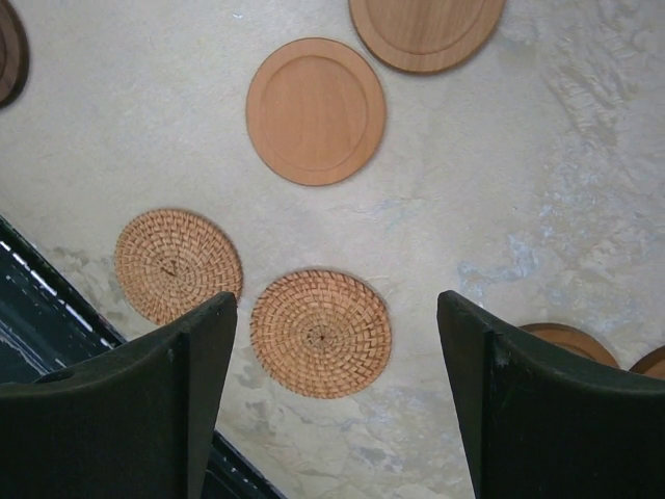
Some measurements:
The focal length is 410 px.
**Question:** Along the approach direction, how far must the gripper still advance to reach the rattan coaster at x=321, y=333?
**Answer:** approx. 2.6 inches

**Question:** For alignment with the rattan coaster at x=321, y=333, what lateral step should the arm take?
**Answer:** 0.5 inches to the left

